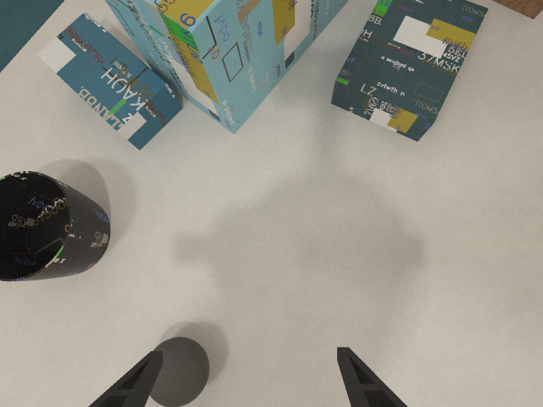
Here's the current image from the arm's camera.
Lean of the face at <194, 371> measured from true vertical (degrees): 41
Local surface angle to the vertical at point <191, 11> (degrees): 90
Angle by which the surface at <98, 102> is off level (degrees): 0
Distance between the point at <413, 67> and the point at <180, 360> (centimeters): 25.9
